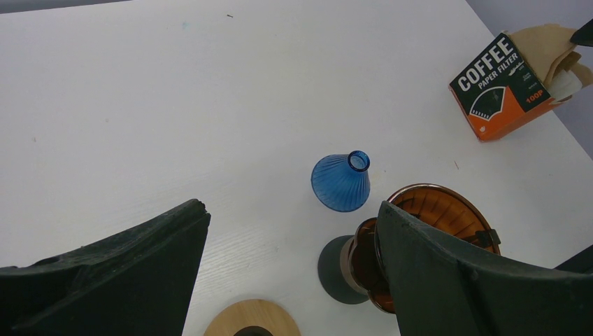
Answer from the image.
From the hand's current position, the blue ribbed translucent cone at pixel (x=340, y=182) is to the right.
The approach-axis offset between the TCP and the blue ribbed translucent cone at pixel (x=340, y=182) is 0.177 m.
